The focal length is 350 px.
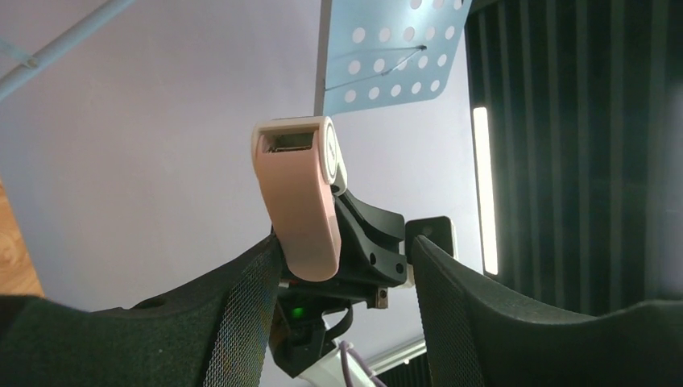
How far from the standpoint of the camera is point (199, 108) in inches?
24.77

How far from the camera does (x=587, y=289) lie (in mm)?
2113

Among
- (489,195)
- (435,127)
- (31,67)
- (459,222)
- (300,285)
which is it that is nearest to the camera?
(300,285)

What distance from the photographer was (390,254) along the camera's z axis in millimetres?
252

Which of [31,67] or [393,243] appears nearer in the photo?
[393,243]

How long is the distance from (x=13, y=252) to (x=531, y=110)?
8.594 ft

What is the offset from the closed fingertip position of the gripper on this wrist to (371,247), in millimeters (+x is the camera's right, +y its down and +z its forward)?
(17, 15, 87)

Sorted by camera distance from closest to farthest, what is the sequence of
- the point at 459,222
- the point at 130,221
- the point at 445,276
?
1. the point at 445,276
2. the point at 130,221
3. the point at 459,222

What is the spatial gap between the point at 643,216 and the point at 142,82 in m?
2.26

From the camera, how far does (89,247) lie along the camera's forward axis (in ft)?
1.93

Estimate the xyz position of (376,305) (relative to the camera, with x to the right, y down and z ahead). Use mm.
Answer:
(21, 81, 259)

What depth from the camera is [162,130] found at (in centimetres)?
60.9

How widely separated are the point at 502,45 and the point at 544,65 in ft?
1.42

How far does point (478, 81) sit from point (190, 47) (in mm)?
2645

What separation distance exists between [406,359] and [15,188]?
861 mm

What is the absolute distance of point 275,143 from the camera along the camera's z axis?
12.6 cm

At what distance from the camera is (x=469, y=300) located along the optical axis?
7.8cm

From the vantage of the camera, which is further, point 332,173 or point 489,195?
point 489,195

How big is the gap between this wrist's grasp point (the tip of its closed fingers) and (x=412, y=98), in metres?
0.49

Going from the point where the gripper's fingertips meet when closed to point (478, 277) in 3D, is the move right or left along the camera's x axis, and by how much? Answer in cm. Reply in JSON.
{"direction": "right", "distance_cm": 3.6}

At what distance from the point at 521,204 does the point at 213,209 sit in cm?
239.3

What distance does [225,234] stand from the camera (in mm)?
682

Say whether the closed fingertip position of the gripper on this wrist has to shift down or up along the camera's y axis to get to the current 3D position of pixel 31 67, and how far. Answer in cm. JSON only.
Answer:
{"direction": "up", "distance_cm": 14.4}

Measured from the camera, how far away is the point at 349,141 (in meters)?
0.76

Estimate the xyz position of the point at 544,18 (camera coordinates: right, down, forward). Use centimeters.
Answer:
(125.1, -112.8, 218.1)

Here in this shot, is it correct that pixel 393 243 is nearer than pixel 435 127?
Yes

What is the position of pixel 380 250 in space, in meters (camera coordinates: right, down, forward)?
(0.023, 0.038, 0.245)
